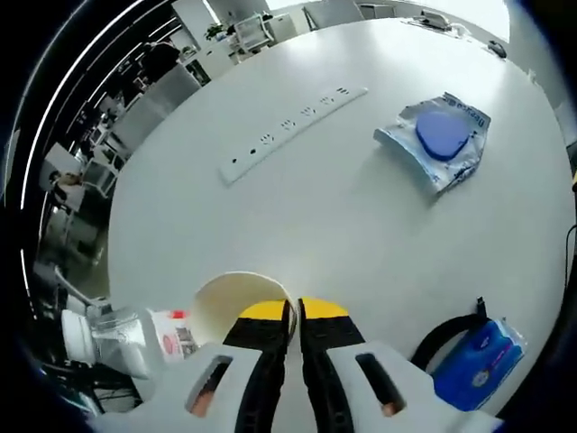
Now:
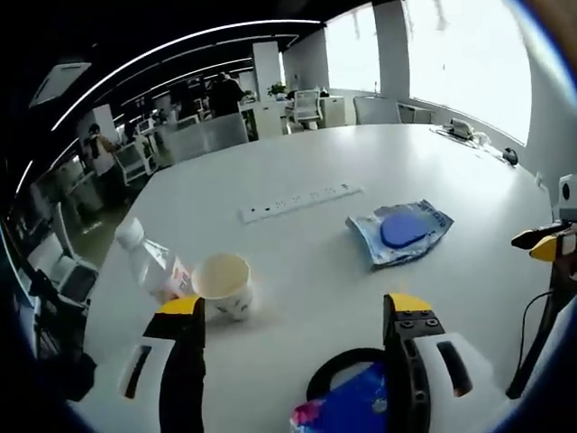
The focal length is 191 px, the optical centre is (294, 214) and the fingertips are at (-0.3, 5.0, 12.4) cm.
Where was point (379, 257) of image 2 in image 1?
[436, 179]
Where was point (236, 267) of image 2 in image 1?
[246, 282]
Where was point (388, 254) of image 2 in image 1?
[443, 172]
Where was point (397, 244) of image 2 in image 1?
[447, 156]
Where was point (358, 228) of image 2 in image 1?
[396, 142]
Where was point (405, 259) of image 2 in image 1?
[463, 175]
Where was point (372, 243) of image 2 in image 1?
[419, 158]
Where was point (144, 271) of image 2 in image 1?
[134, 360]
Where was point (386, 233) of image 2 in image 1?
[428, 141]
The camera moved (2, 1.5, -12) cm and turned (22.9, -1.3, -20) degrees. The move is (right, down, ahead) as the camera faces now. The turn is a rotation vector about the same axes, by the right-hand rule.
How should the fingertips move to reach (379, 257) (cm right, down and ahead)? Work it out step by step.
Same point in image 1: (436, 179)
Lens distortion: too large to triangulate
Estimated depth ≈ 27.4 cm
Right of the camera ≈ 13.4 cm
Down from the camera ≈ 6.9 cm
From the fingertips = (right, down, depth) - fingertips = (13.4, 6.9, 27.4) - (-0.3, 5.0, 12.4) = (13.7, 1.9, 15.0) cm
Between the fingers? no
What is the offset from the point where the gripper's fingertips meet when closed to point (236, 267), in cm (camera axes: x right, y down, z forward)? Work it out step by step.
Same point in image 1: (246, 282)
Lens distortion: small
With the camera's turn undone = (246, 282) rotated by (-22.9, 1.3, 20) degrees = (199, 358)
Disparity in y = 358 - 267 = 91 px
Pixels from centre = 358 - 214 = 144 px
Depth = (focal length * move down - pixels from centre * move ahead) / disparity = (191 * 1.5 - 144 * (-12)) / 91 = (286.5 - (-1728)) / 91 = 2014.5 / 91 = 22.1 cm
Right of the camera ≈ -7.1 cm
Down from the camera ≈ 6.6 cm
From the fingertips = (right, down, depth) - fingertips = (-7.1, 6.6, 22.1) - (-0.3, 5.0, 12.4) = (-6.8, 1.6, 9.7) cm
Between the fingers? no
